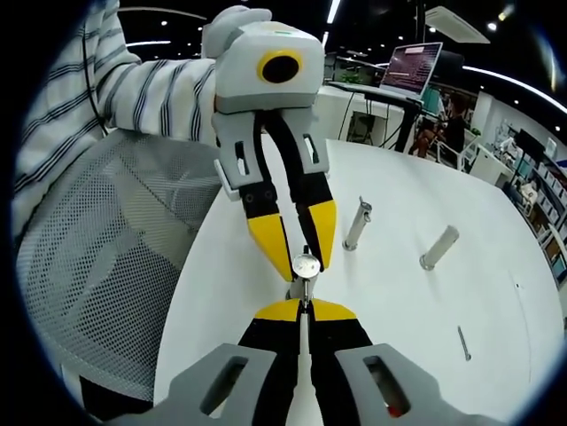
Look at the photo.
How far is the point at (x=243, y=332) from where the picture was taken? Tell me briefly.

14 cm.

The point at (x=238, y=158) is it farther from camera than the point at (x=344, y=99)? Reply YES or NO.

NO

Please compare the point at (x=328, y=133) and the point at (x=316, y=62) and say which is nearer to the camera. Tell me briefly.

Should be the point at (x=316, y=62).

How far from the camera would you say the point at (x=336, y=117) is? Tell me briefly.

Approximately 173 cm.

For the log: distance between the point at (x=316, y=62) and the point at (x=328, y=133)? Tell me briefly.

About 201 cm apart.

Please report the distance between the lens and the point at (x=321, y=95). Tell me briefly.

It's 157 cm away.

